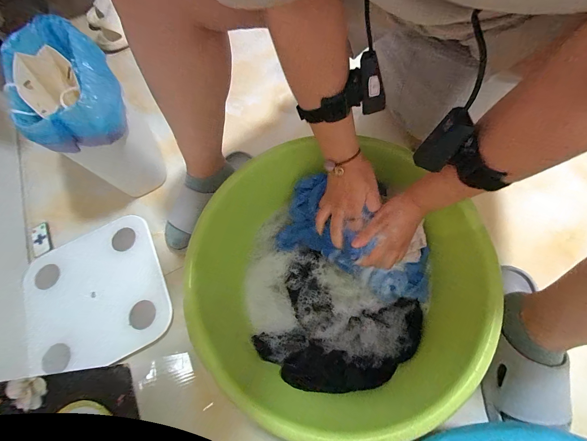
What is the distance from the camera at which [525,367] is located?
41.9 cm

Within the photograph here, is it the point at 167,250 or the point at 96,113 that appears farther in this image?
the point at 167,250

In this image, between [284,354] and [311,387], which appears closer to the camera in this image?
[311,387]

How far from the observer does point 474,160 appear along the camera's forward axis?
0.974 ft

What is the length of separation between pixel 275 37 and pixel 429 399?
1.562 ft

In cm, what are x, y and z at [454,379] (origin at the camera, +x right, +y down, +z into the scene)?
(20.6, 20.4, 34.6)

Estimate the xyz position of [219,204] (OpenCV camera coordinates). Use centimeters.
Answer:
(-12.7, -2.8, 46.2)

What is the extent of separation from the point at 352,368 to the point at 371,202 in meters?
0.276

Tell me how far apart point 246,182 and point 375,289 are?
293 mm

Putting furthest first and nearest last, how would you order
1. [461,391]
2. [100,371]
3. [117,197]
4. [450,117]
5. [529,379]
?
[117,197] > [100,371] > [529,379] > [461,391] > [450,117]

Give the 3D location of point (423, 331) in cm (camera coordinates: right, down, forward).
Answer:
(22.2, 19.0, 46.2)

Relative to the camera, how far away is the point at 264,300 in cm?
52.9

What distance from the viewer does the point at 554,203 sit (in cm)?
61.4

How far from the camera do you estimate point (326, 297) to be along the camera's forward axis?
1.733 ft

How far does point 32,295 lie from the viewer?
1.856 ft

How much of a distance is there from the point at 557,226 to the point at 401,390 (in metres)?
0.525

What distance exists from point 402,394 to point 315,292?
0.707 ft

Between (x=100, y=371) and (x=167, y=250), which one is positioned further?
(x=167, y=250)

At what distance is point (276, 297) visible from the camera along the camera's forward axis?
0.533 metres

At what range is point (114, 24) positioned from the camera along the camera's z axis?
0.882 meters

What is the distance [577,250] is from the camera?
1.821 ft

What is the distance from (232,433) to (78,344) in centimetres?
49.1

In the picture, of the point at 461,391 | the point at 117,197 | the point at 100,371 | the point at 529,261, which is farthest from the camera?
the point at 117,197
